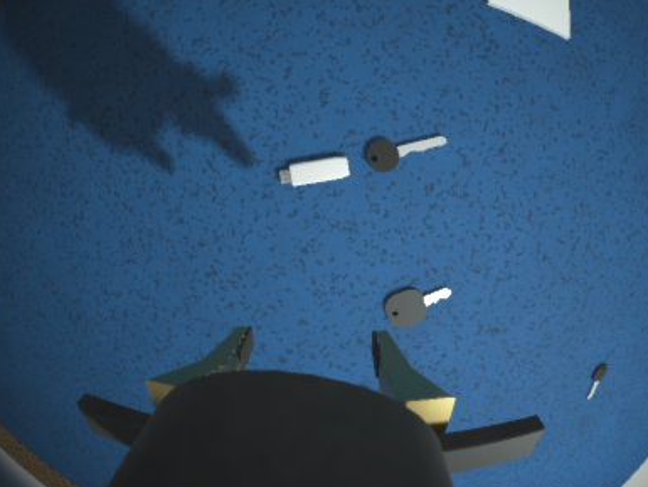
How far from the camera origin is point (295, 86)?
17.9 cm

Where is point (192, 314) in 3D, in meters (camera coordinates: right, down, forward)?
(-0.097, 0.053, 0.221)

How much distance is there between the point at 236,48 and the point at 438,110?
136 mm

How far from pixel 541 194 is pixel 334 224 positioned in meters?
0.150

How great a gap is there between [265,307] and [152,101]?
0.162 metres

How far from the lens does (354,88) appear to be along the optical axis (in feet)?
0.585

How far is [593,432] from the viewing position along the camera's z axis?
0.851 feet

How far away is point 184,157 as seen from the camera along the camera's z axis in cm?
19.2

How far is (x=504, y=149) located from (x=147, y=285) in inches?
10.76

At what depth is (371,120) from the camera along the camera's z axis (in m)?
0.183

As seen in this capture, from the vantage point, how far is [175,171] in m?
0.195

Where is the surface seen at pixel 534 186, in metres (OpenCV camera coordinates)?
(0.148, -0.038, 0.188)

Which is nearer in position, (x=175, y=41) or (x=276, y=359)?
(x=175, y=41)

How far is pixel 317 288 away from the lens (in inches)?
8.32

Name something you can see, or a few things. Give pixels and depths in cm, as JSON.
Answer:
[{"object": "plug", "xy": [315, 171], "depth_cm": 18.6}, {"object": "key", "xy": [393, 152], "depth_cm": 18.4}]

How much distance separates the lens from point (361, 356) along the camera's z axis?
8.82 inches

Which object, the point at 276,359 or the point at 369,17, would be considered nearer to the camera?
the point at 369,17
